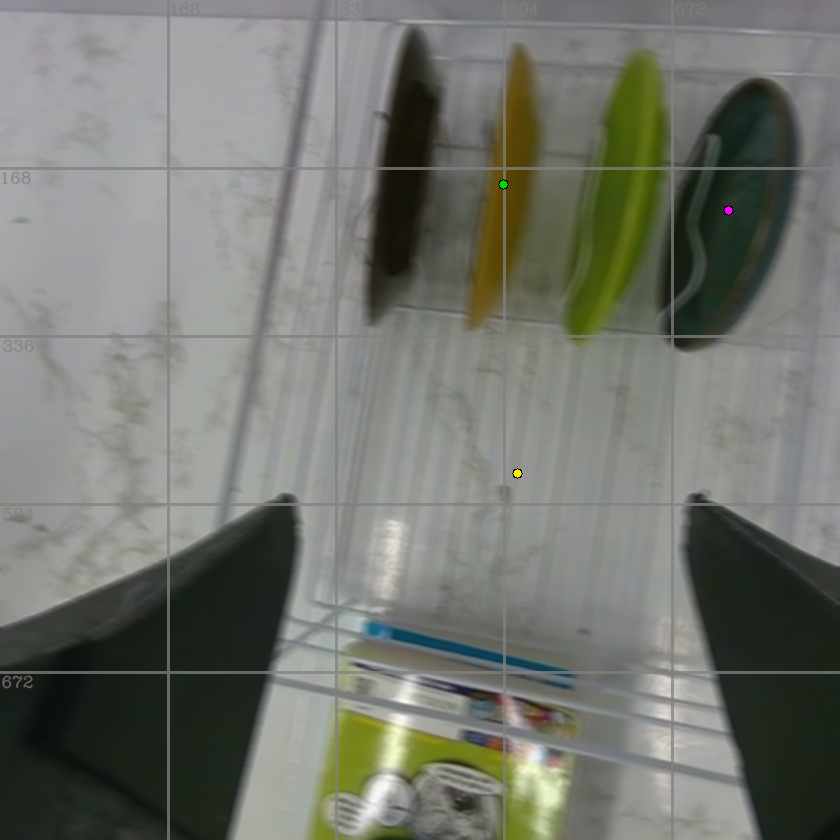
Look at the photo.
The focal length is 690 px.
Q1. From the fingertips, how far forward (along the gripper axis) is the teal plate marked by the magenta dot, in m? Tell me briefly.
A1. It's 0.217 metres.

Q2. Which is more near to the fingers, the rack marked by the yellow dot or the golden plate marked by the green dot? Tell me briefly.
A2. That's the golden plate.

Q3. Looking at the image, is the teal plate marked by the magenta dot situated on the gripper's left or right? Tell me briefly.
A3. Right, that's it.

